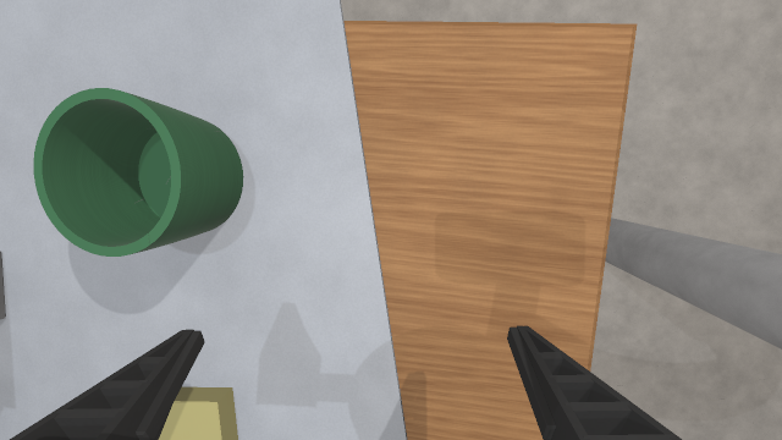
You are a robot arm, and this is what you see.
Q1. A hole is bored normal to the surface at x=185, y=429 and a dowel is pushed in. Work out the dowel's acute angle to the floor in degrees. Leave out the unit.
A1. 90

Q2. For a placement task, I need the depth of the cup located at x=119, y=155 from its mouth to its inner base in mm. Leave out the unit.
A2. 34

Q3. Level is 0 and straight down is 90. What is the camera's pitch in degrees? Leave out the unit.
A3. 80

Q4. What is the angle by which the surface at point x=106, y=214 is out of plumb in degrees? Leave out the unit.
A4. 3

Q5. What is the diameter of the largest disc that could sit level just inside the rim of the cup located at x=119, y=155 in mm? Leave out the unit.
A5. 44

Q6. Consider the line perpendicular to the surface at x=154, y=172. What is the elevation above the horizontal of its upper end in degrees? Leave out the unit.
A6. 90

